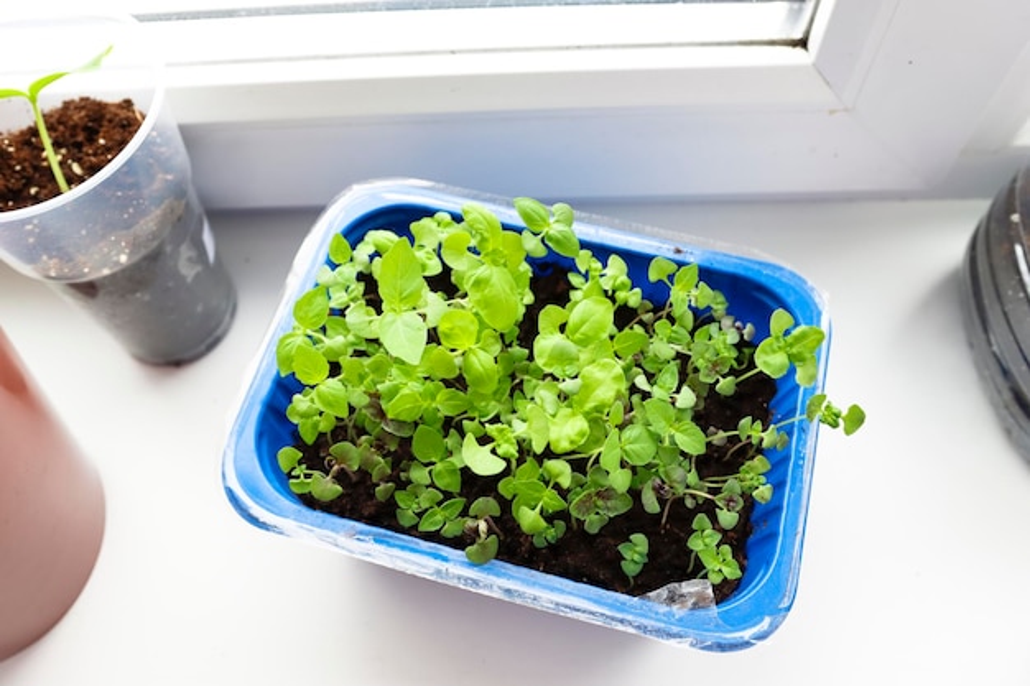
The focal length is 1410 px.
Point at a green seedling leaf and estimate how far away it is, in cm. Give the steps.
Position in the image: (400, 278)
Opposite edges: (385, 334), (400, 239)
Apparent size = √((400 - 385)² + (334 - 239)²) = 96 px
Real size ≈ 2.7 cm
Depth = focal length × real size / apparent size = 1410 × 2.7 / 96 = 39.7 cm
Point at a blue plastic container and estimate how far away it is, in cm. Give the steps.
Position in the image: (510, 579)
Opposite edges: (254, 367), (807, 500)
Apparent size = √((807 - 254)² + (500 - 367)²) = 569 px
Real size ≈ 17.1 cm
Depth = focal length × real size / apparent size = 1410 × 17.1 / 569 = 42.4 cm
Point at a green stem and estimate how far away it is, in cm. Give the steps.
Position in the image: (50, 148)
Opposite edges: (33, 101), (64, 191)
Apparent size = √((64 - 33)² + (191 - 101)²) = 95 px
Real size ≈ 3.0 cm
Depth = focal length × real size / apparent size = 1410 × 3.0 / 95 = 44.5 cm
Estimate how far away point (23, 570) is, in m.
0.43
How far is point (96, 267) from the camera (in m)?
0.46
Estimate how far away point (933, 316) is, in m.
0.52
